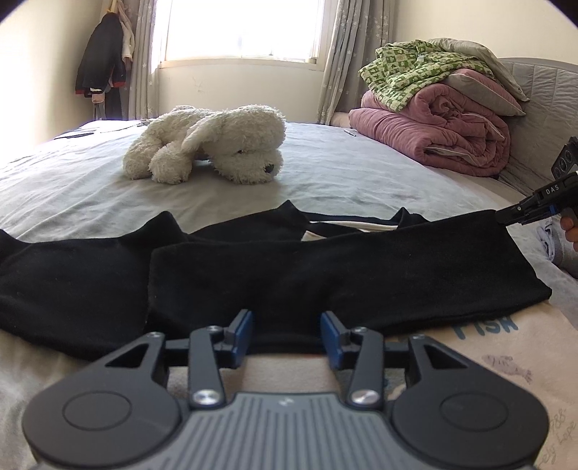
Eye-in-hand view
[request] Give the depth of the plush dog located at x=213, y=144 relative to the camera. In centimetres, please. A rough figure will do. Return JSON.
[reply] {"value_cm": 34}
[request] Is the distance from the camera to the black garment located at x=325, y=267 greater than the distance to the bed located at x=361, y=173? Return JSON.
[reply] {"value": false}
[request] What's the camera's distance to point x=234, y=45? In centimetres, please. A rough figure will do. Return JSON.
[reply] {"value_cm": 180}
